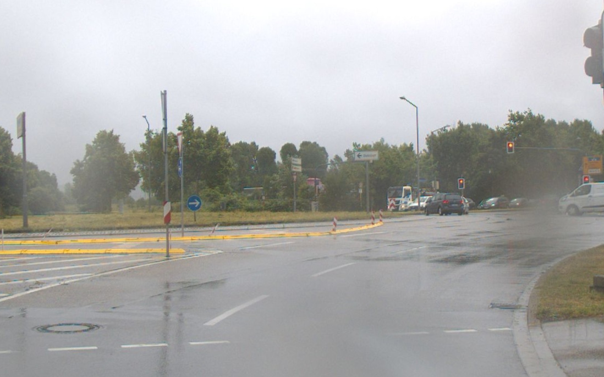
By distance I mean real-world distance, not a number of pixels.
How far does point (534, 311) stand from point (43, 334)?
5.97 m

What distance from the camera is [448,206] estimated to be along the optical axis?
66301 millimetres

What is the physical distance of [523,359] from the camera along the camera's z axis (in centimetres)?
844

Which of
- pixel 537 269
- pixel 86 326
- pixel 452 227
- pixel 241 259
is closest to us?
pixel 86 326

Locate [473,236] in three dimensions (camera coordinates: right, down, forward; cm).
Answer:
(544, 144, 2811)

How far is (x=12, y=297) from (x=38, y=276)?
3374mm

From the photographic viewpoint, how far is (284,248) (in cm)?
2326

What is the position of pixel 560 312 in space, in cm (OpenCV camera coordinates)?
(319, 146, 1088)

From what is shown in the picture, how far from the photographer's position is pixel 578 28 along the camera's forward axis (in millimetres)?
8680

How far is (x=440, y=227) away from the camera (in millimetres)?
33388

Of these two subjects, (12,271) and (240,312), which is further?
(12,271)

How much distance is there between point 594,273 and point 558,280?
1297mm

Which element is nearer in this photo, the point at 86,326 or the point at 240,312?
the point at 86,326

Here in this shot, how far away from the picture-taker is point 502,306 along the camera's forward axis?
12.2 meters

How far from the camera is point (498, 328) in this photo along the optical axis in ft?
33.5

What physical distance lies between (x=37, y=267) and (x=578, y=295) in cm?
1065

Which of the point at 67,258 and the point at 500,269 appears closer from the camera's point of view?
the point at 500,269

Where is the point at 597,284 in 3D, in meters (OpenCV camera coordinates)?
(4.21, 1.31, 12.60)

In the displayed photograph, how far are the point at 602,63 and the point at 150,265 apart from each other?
39.4ft

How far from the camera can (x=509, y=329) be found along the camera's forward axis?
10.3m

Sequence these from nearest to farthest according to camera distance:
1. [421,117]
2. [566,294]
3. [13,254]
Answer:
[566,294] → [13,254] → [421,117]

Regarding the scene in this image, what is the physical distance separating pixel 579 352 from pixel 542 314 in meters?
2.43

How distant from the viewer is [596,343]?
28.8 ft
